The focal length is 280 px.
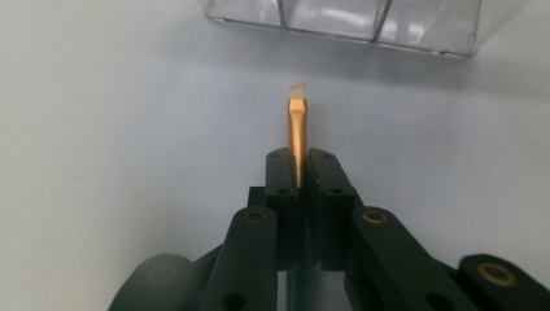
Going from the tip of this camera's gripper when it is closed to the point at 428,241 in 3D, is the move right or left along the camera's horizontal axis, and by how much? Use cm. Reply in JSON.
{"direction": "right", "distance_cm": 4.9}

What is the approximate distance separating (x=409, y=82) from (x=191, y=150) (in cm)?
9.8

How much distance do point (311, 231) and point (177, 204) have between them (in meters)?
0.064

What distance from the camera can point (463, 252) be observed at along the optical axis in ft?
0.337

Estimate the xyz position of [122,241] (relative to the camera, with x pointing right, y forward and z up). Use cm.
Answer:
(-6.4, 11.9, -3.7)

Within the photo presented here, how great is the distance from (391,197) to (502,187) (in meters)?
0.041

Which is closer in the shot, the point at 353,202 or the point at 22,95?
the point at 353,202

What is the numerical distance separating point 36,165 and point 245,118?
10.1 centimetres

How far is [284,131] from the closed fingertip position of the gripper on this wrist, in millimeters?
19

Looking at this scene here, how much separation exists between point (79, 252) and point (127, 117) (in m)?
0.062

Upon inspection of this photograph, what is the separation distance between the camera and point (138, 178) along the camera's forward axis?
12.4cm

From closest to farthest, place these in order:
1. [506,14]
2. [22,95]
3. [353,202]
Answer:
[353,202]
[506,14]
[22,95]

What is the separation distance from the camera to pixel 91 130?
0.431ft

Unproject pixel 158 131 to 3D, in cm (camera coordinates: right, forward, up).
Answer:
(-5.2, 12.7, 1.0)

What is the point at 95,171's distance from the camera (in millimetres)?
127

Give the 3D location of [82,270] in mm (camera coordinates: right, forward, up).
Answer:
(-81, 118, -49)

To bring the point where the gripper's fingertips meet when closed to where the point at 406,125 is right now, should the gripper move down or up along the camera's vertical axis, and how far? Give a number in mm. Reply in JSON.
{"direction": "up", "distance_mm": 19}

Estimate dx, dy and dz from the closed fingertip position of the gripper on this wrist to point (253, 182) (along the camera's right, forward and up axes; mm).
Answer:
(-18, 5, -5)

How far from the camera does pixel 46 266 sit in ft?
0.395

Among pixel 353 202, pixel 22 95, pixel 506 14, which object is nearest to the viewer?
pixel 353 202

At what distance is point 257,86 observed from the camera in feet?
0.415

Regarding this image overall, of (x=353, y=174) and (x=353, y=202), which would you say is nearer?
(x=353, y=202)

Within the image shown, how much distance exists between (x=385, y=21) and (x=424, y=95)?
0.034 meters

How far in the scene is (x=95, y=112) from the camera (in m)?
0.133

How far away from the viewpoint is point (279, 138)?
0.394 feet

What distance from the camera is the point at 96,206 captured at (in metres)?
0.123

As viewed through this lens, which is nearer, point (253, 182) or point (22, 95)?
point (253, 182)
